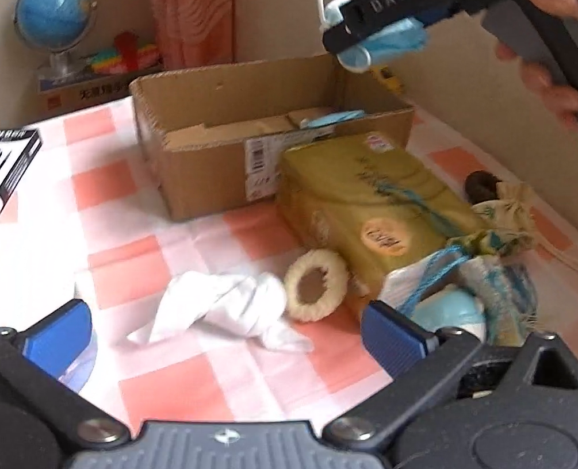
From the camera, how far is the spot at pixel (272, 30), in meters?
0.770 m
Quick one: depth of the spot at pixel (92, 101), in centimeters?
97.6 cm
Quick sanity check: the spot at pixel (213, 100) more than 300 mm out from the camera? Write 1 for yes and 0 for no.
1
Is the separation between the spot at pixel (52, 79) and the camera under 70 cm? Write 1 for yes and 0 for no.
0
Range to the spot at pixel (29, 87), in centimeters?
105.7 cm
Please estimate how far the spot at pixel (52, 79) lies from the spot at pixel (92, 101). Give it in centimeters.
13.6 cm
